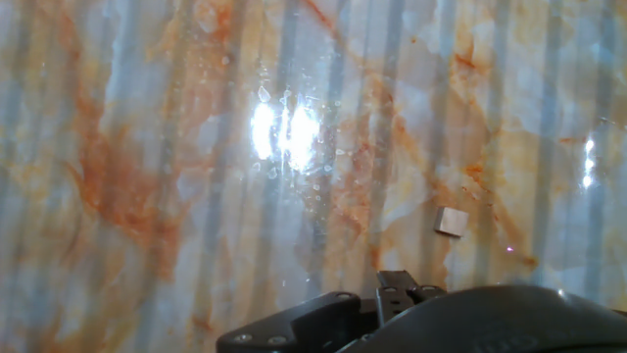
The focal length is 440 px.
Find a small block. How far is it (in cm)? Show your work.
Position in the image: (451, 223)
Edge pixels: (436, 218), (466, 226)
Size in pixels = sqrt((466 - 436)^2 + (226 - 218)^2) = 31 px
Actual size ≈ 2.3 cm
Distance from the camera = focal length * actual size / size in pixels = 440 * 2.3 / 31 = 32.6 cm
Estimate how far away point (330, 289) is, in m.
0.367
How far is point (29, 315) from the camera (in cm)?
36.8
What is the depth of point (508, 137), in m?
0.375
